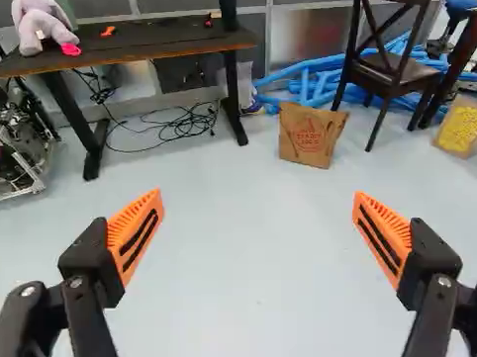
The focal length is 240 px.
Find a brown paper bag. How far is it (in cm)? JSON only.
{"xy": [312, 134], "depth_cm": 132.8}
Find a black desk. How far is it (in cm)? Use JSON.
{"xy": [156, 44], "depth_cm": 105.7}
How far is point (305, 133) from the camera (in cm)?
133.5
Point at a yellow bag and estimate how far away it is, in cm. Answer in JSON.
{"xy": [467, 125], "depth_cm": 137.8}
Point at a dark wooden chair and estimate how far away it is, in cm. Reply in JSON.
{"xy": [388, 68], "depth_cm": 120.1}
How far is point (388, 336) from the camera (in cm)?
78.0
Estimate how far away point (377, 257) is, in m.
0.146
